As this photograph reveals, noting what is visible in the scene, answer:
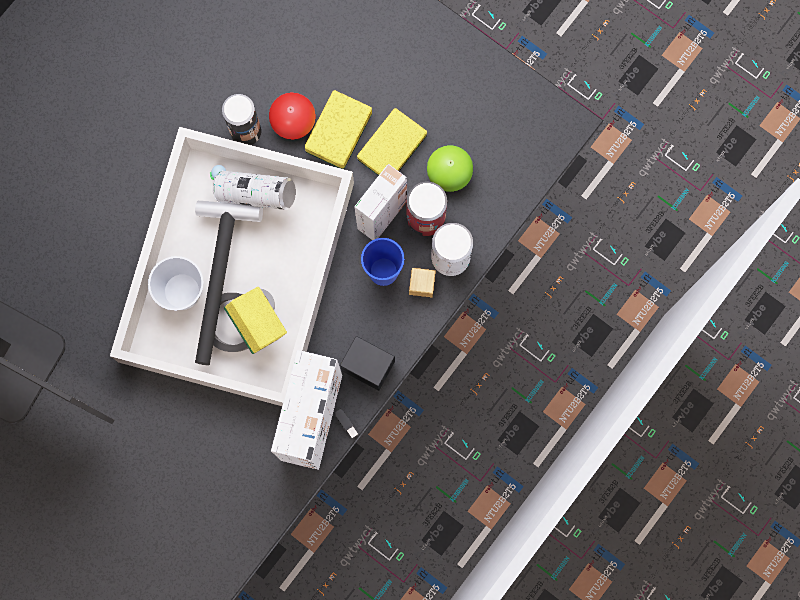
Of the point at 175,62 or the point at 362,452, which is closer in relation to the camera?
the point at 175,62

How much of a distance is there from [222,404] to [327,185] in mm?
412

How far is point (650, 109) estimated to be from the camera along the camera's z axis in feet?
12.11

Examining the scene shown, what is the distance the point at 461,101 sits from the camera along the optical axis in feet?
8.89

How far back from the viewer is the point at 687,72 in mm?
3706

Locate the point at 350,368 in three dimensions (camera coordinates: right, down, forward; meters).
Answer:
(-0.081, 0.112, 2.562)

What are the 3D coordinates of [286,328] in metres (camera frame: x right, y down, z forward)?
(-0.191, 0.048, 2.639)

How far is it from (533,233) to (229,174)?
3.890 feet

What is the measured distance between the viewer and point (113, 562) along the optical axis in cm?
257.5

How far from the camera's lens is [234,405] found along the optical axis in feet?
8.60

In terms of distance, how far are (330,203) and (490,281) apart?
100.6 cm

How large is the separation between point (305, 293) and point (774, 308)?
139.8 centimetres

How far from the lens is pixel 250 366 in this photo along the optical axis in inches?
103.46

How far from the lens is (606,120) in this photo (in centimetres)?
368.6

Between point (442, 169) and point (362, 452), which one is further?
point (362, 452)

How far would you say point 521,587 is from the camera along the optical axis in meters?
3.50

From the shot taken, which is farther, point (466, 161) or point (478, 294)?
point (478, 294)
